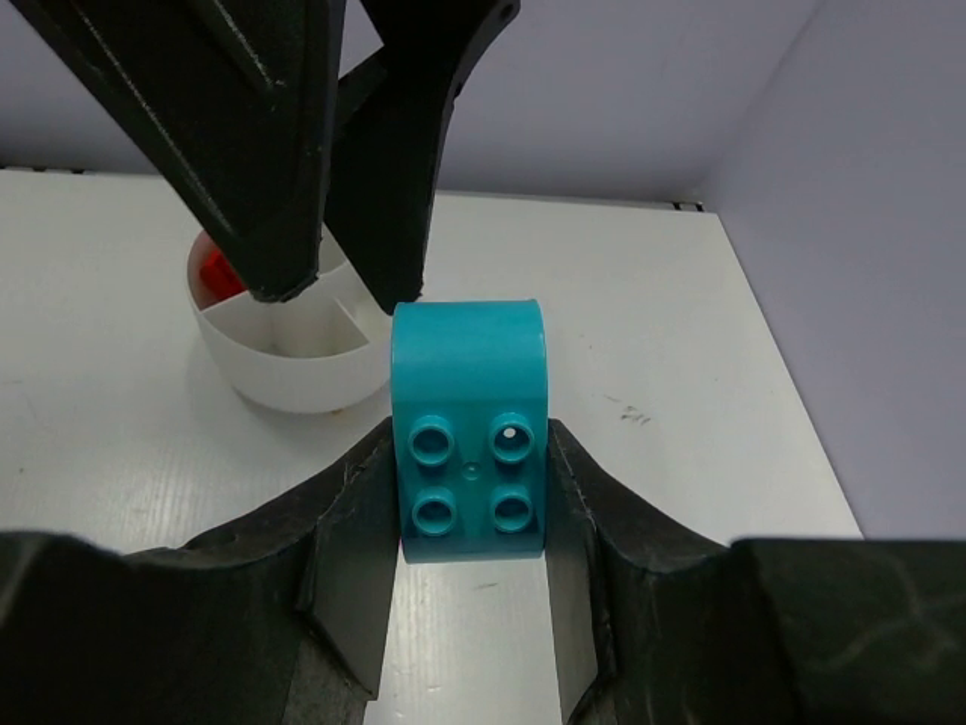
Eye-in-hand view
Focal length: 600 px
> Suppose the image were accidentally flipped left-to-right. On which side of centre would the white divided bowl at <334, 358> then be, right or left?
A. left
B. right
B
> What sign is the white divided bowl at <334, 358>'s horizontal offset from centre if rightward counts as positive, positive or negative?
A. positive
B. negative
B
